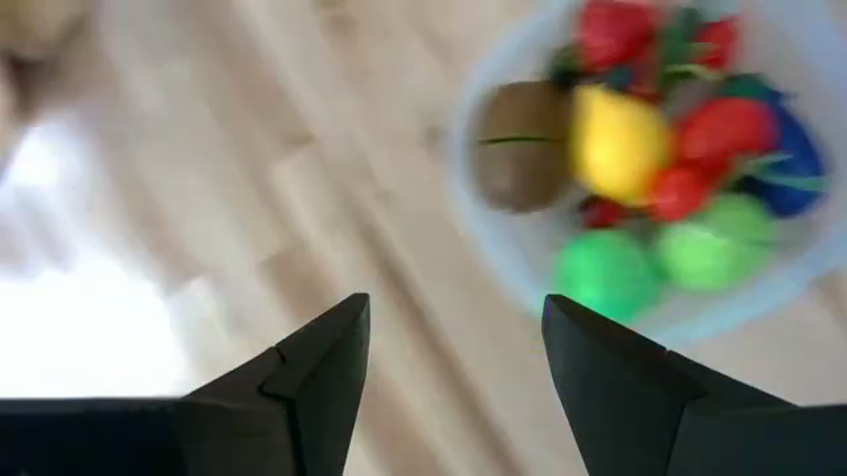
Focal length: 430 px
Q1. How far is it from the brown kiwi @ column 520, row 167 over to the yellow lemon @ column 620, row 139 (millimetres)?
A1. Around 45 millimetres

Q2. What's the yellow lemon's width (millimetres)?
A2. Around 45 millimetres

